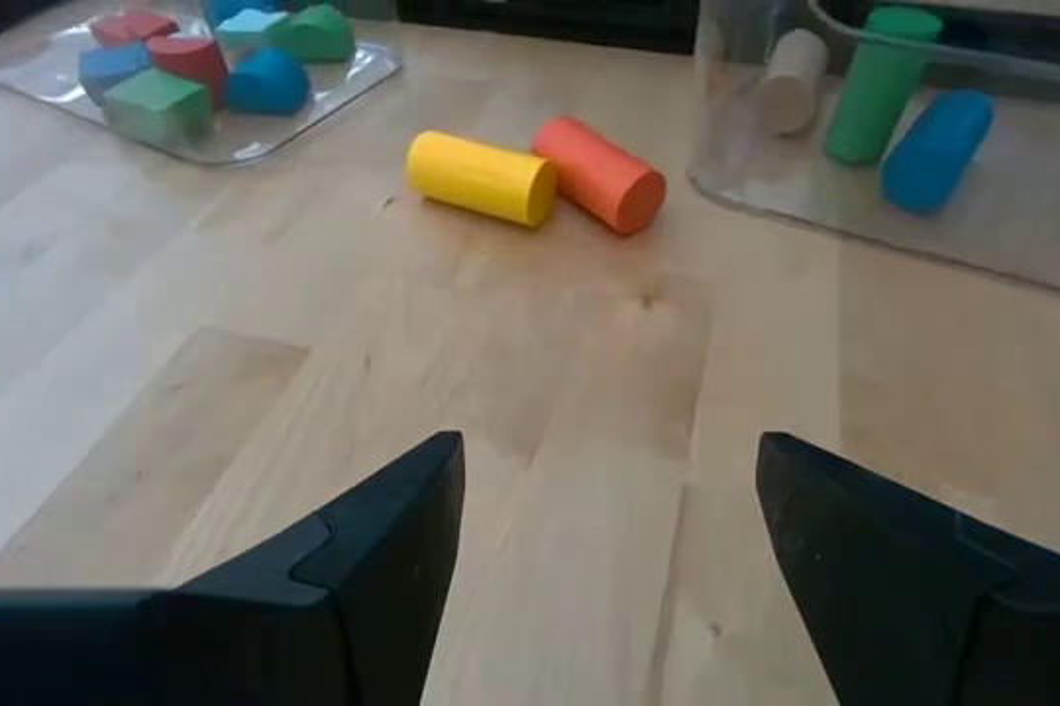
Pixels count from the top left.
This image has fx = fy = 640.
What's the minimum gripper opening that fits around the orange cylinder @ (601, 173)? Measure in inches. Answer: About 1.2 inches.
What's the real length of the orange cylinder @ (601, 173), longest dimension? Measure in inches. Answer: About 2.6 inches.
Range to the yellow cylinder @ (481, 179)? Measure in inches. Answer: About 10.7 inches.
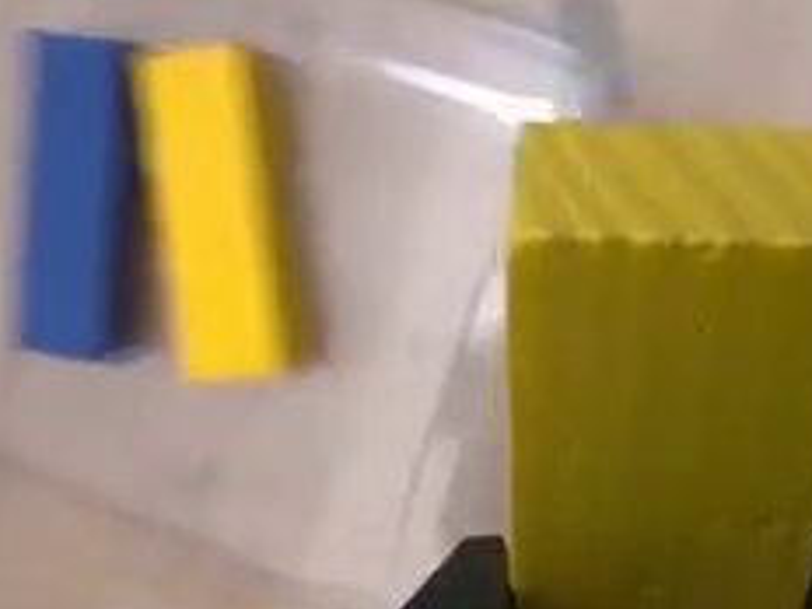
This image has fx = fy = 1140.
What's the minimum gripper opening that fits around the blue bar @ (78, 190)? Measure in inches. Answer: About 1.1 inches.
What's the real length of the blue bar @ (78, 190), longest dimension? Measure in inches. Answer: About 2.9 inches.
Range to the blue bar @ (78, 190)? Measure in inches. Answer: About 10.2 inches.
